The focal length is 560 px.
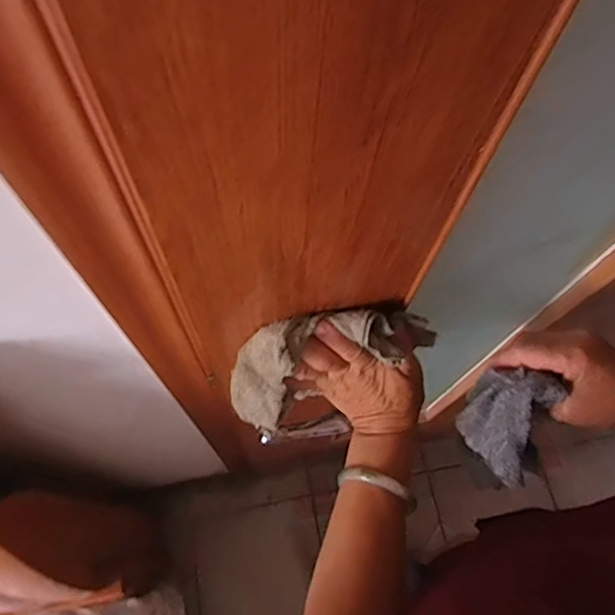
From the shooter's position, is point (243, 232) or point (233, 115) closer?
point (233, 115)

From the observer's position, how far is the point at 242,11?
0.16 metres

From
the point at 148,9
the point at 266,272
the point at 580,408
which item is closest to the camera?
the point at 148,9

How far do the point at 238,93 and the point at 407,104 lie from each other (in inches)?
2.71

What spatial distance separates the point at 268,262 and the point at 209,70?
0.15 m

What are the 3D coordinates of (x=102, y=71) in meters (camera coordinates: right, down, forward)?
(-0.063, -0.073, 0.172)

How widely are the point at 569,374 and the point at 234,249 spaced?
304 millimetres

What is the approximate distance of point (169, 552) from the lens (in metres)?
1.35

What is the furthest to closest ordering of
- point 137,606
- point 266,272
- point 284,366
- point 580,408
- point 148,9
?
point 137,606, point 580,408, point 284,366, point 266,272, point 148,9

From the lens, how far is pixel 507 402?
0.45 meters

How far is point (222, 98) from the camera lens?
193mm

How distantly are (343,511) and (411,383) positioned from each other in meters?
0.12

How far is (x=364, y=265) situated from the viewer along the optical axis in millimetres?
353

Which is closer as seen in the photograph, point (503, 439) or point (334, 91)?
point (334, 91)

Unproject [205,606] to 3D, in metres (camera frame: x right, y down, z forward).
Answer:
(-0.243, 0.713, 1.331)

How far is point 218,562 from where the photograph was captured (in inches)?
53.86

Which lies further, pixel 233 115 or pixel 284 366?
pixel 284 366

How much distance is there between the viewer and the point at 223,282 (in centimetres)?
32.7

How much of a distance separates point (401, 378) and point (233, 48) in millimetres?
337

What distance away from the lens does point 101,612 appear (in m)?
0.87

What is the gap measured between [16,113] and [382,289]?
0.26 m

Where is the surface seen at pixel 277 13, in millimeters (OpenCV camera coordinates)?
(-9, -88, 167)

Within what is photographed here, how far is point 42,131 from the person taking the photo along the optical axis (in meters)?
0.22
